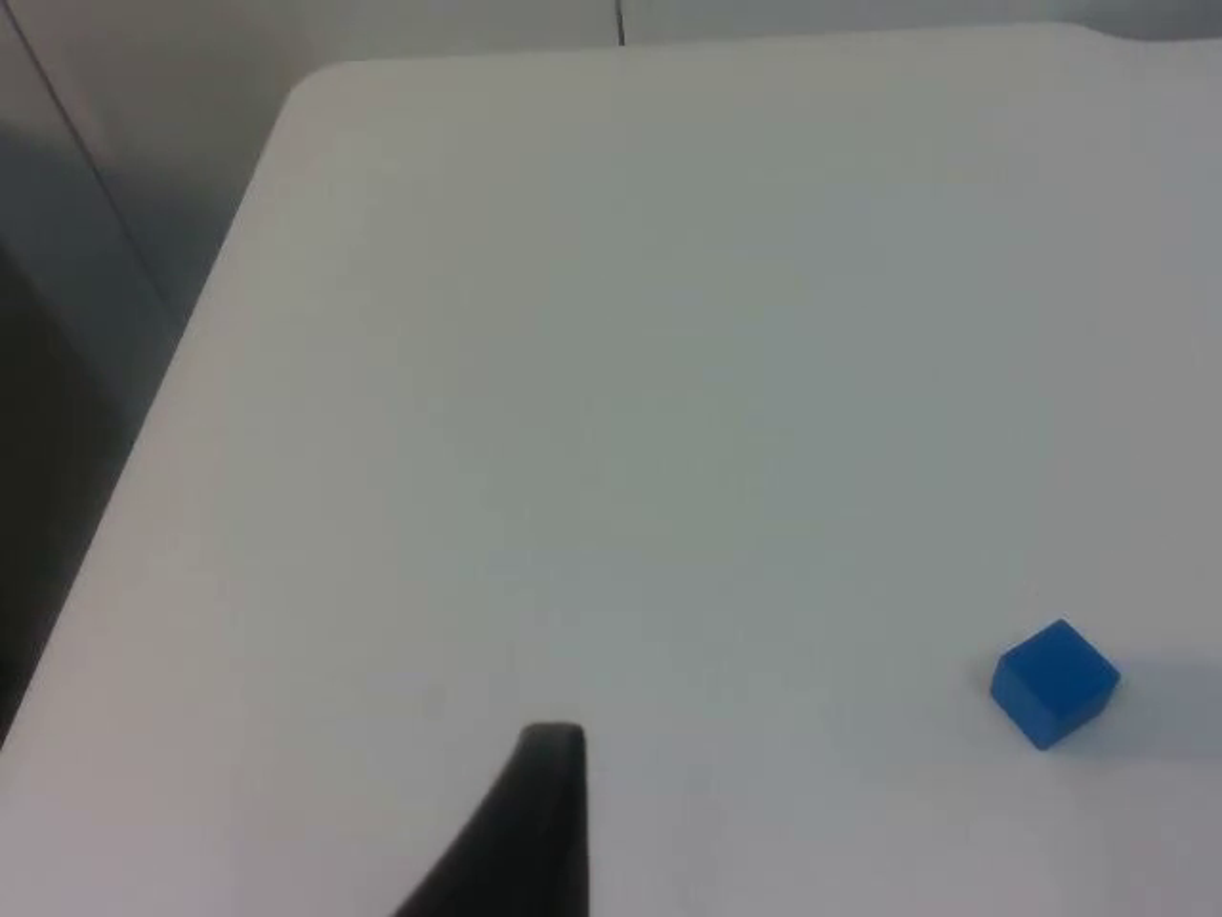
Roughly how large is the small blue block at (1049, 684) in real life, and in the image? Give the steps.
Real size ≈ 3.7 cm
Opposite edges: (1012, 717), (1093, 647)
Size in pixels = sqrt((1093 - 1012)^2 + (717 - 647)^2) = 107 px
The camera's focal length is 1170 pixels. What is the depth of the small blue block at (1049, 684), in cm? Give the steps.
Distance from the camera = focal length * real size / size in pixels = 1170 * 3.7 / 107 = 40.5 cm
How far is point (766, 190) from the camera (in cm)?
64.2
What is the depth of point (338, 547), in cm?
51.2
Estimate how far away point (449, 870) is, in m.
0.080
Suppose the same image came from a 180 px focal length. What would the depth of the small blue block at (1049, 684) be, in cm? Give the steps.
Distance from the camera = focal length * real size / size in pixels = 180 * 3.7 / 107 = 6.2 cm
